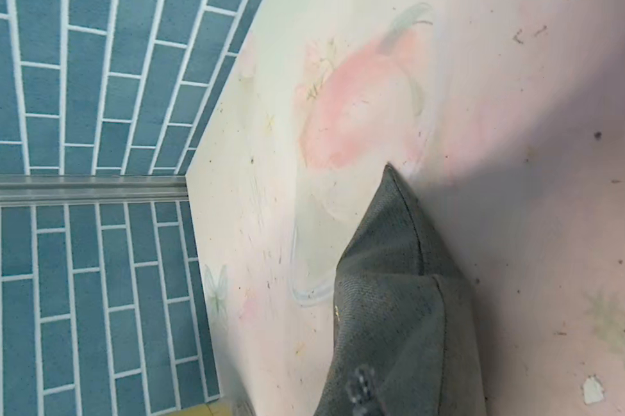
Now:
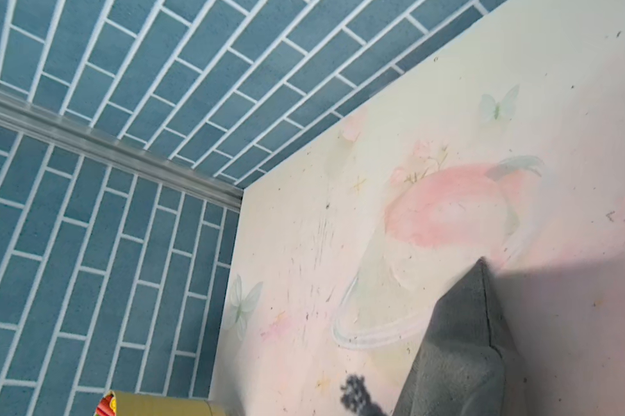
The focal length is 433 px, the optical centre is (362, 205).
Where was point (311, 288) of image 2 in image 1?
[264, 253]
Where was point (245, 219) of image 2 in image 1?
[194, 205]
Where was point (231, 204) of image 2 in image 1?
[180, 195]
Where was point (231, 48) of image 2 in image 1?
[70, 27]
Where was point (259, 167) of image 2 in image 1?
[189, 145]
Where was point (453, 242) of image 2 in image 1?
[368, 148]
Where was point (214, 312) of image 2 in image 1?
[200, 309]
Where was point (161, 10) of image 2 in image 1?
out of view
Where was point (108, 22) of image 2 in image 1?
out of view
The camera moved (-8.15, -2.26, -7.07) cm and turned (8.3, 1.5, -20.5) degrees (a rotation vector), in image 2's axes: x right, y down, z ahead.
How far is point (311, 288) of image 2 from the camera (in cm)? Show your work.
Same point in image 1: (264, 253)
Lens distortion: small
Without the rotation = (264, 253) rotated by (-8.3, -1.5, 20.5) degrees = (228, 276)
Shift in x = 228 - 311 = -83 px
Pixels from centre = 228 - 362 = -134 px
Depth = (focal length * move right - pixels from centre * move ahead) / shift = (433 * (-8.15) - (-134) * (-7.07)) / (-83) = (-3528.95 - 947.38) / (-83) = -4476.33 / (-83) = 53.9 cm
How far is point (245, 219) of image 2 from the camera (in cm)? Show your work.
Same point in image 1: (194, 205)
Lens distortion: small
Without the rotation = (194, 205) rotated by (-8.3, -1.5, 20.5) degrees = (181, 205)
Shift in x = 181 - 245 = -64 px
Pixels from centre = 181 - 362 = -181 px
Depth = (focal length * move right - pixels from centre * move ahead) / shift = (433 * (-8.15) - (-181) * (-7.07)) / (-64) = (-3528.95 - 1279.67) / (-64) = -4808.62 / (-64) = 75.1 cm
